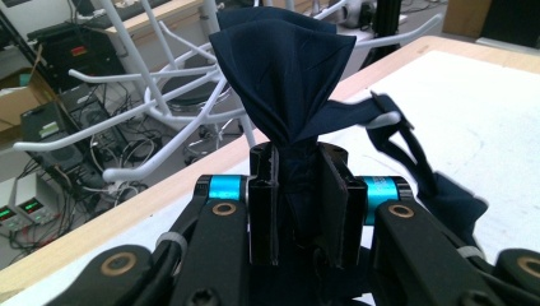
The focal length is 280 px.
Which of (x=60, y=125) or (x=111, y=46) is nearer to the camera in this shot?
(x=60, y=125)

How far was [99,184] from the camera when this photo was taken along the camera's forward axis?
138.1 cm

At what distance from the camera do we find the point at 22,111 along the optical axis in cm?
182.6

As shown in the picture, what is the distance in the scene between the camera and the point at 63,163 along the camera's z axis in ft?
4.083

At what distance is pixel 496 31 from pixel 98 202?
249.3 cm

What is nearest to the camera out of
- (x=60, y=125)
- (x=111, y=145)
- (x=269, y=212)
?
(x=269, y=212)

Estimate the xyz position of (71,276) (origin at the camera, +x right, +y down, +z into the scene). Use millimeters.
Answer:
(-225, 139, 311)

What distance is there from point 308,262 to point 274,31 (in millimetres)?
73

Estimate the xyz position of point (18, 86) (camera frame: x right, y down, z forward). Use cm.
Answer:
(-170.8, -45.4, 186.3)

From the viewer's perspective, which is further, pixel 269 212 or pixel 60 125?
pixel 60 125

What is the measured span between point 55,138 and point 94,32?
141.3 centimetres

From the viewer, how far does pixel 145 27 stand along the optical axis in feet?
3.808

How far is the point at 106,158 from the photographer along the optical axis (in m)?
1.498

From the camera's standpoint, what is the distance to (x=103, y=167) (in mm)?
1463

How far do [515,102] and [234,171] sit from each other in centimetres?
41.7

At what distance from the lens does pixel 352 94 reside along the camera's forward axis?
49.0 cm

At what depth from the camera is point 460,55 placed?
54.3cm
